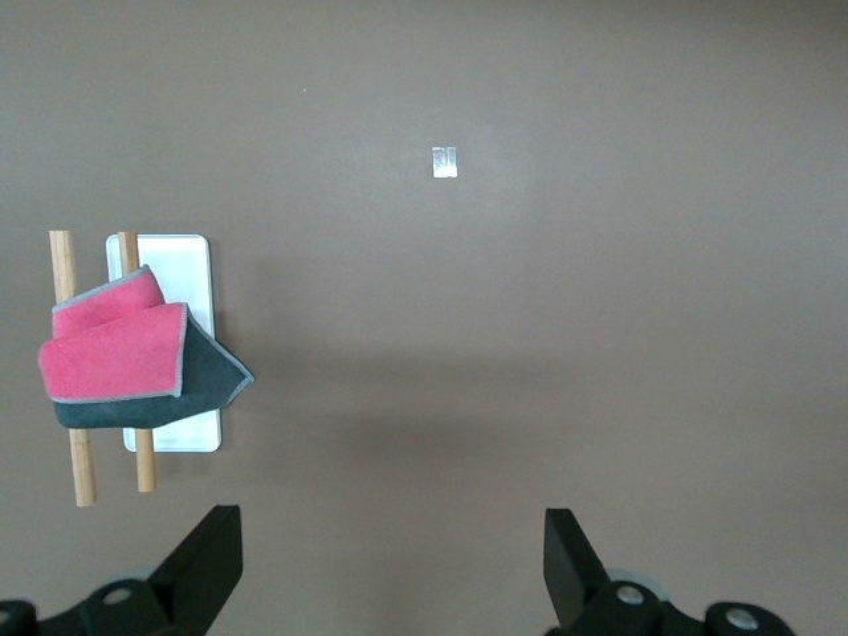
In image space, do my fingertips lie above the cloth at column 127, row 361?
no
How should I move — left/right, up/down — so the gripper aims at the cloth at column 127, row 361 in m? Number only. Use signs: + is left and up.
(+0.253, +0.005)
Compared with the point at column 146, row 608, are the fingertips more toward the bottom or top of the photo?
top
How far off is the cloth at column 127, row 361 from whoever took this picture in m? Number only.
0.445
